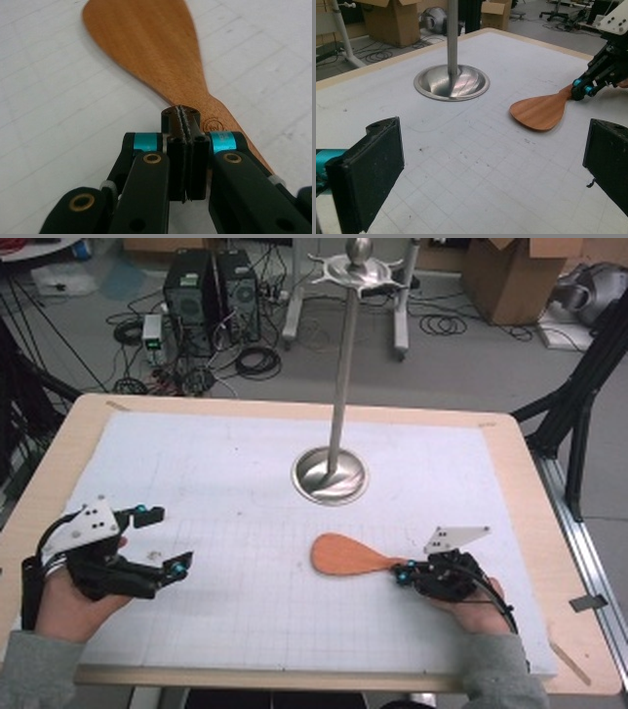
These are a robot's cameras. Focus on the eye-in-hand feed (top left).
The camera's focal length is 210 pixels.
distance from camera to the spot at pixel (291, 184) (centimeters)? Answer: Estimated at 9.7cm.
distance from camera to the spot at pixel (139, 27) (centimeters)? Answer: Estimated at 14.6cm.
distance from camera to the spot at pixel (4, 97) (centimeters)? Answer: Estimated at 14.0cm.
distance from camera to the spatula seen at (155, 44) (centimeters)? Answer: Estimated at 13.3cm.
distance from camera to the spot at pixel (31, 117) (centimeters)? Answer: Estimated at 13.0cm.
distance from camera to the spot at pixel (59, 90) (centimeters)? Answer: Estimated at 13.8cm.
